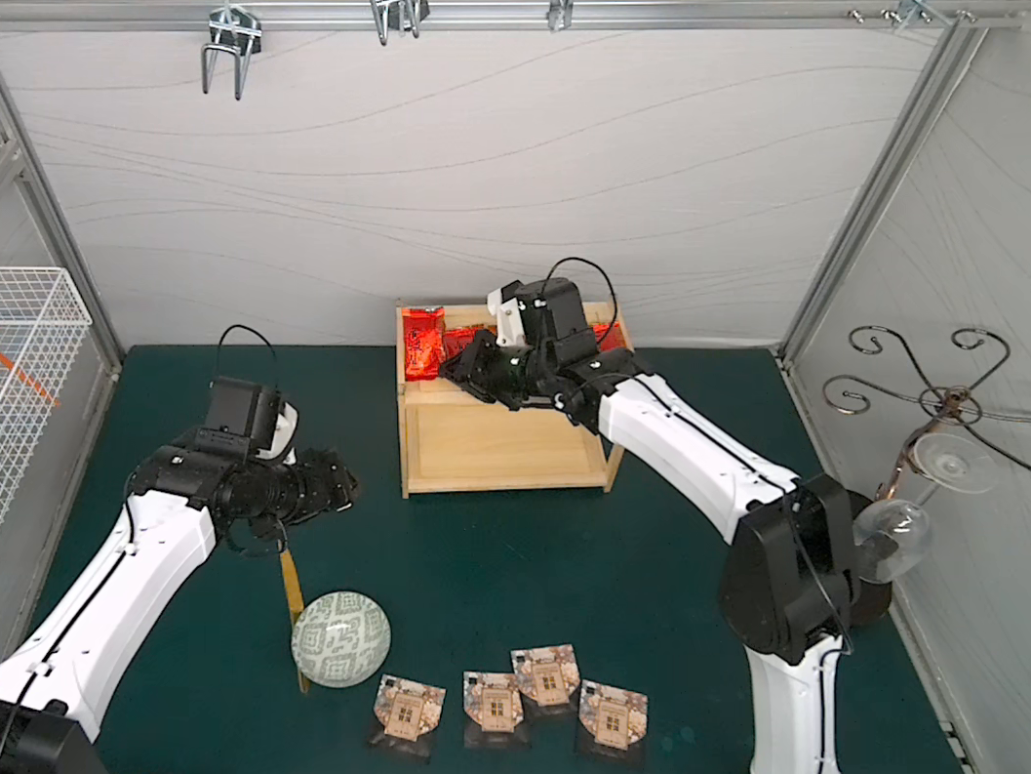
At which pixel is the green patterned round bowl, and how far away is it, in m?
(341, 637), 0.902 m
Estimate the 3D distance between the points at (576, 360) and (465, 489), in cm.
36.6
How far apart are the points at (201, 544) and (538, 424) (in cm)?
66.5
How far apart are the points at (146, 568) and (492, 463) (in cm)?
64.5
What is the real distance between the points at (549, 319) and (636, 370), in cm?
10.0
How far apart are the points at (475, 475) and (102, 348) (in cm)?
68.2
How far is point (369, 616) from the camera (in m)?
0.892
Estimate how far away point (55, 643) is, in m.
0.446
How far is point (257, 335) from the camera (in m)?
0.713
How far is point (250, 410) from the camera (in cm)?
63.5
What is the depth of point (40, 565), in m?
1.034
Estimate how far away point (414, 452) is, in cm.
108.2
